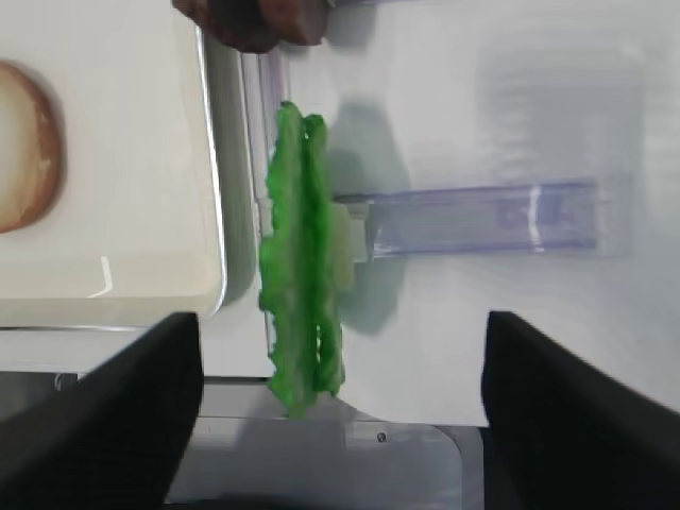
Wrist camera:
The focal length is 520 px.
Is the target, the lettuce seen at 302,275, left or right of where the fingers are? Left.
Is the lettuce seen at 302,275 still farther away than 10 cm along the line the tool tip is pointing? (yes/no) No.
